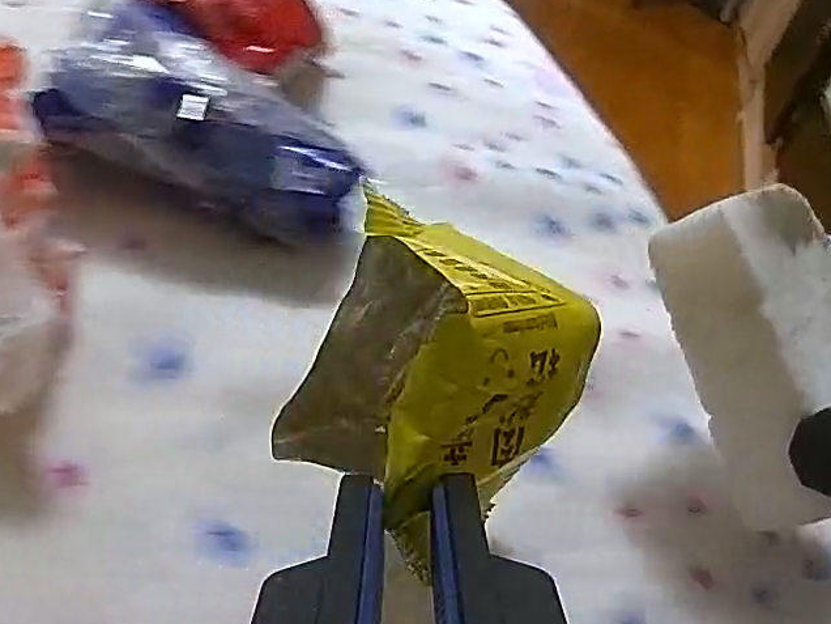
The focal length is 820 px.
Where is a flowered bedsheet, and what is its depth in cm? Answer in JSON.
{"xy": [107, 529], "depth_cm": 18.0}
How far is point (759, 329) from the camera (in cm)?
18.5
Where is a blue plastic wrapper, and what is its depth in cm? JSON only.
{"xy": [136, 92], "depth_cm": 23.3}
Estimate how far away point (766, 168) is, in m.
1.464
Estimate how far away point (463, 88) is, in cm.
38.6
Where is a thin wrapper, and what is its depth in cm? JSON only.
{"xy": [456, 357], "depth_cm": 12.4}
